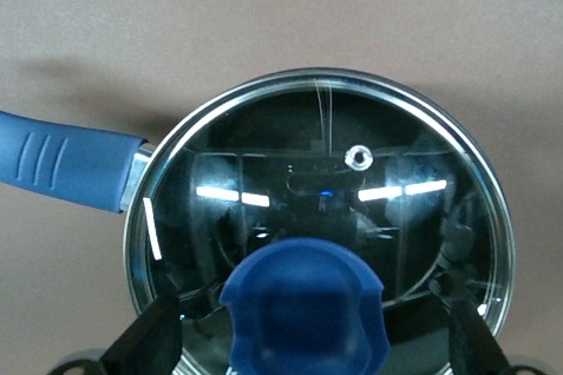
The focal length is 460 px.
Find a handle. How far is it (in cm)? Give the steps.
Position in the image: (79, 165)
Endpoints: (37, 191), (53, 123)
Apparent size = √((53 - 37)² + (191 - 123)²) = 70 px
Real size ≈ 3.1 cm
Depth = focal length · real size / apparent size = 460 · 3.1 / 70 = 20.4 cm
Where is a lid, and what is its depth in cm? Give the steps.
Position in the image: (339, 157)
Endpoints: (125, 249), (512, 249)
Apparent size = 512 - 125 = 387 px
Real size ≈ 17.1 cm
Depth = focal length · real size / apparent size = 460 · 17.1 / 387 = 20.3 cm
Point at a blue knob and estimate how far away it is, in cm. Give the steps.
Position in the image: (302, 296)
Endpoints: (234, 334), (382, 309)
Apparent size = √((382 - 234)² + (334 - 309)²) = 150 px
Real size ≈ 5.3 cm
Depth = focal length · real size / apparent size = 460 · 5.3 / 150 = 16.3 cm
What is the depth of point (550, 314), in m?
0.29
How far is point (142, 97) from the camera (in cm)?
27.9
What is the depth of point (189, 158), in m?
0.20
